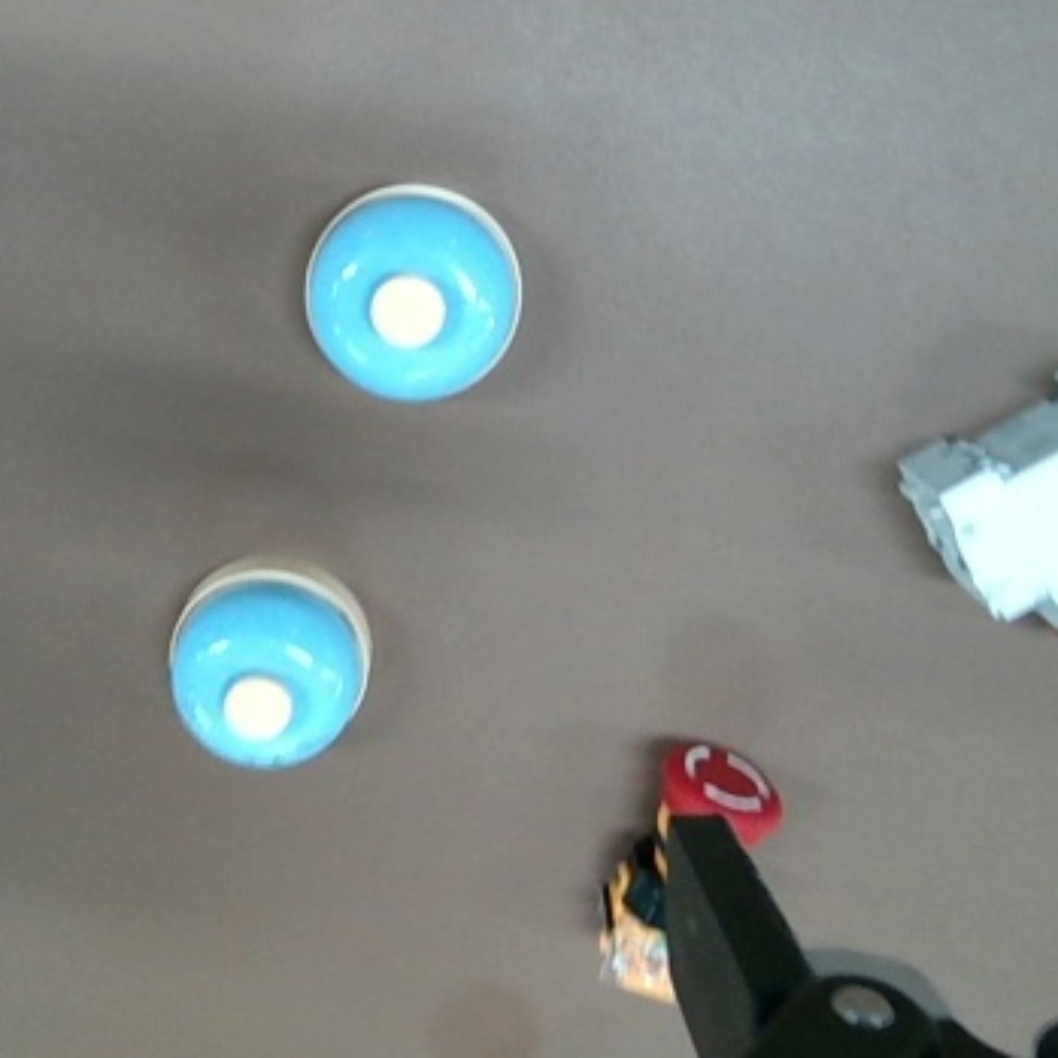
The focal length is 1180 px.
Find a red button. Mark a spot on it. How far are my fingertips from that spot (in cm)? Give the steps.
Where the fingertips would meet: at (320, 838), depth: about 16.4 cm
Red button: at (704, 777), depth: about 36.5 cm
Ahead = object depth - fingertip depth = 36.5 - 16.4 = 20.1 cm
Right of the fingertips: about 10.6 cm
Down from the fingertips: about 5.4 cm
Distance = sqrt(ahead^2 + right^2 + down^2) = sqrt(20.1^2 + 10.6^2 + 5.4^2) = 23.4 cm
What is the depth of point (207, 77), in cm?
34.2
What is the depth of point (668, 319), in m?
0.351
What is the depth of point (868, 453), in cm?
35.6
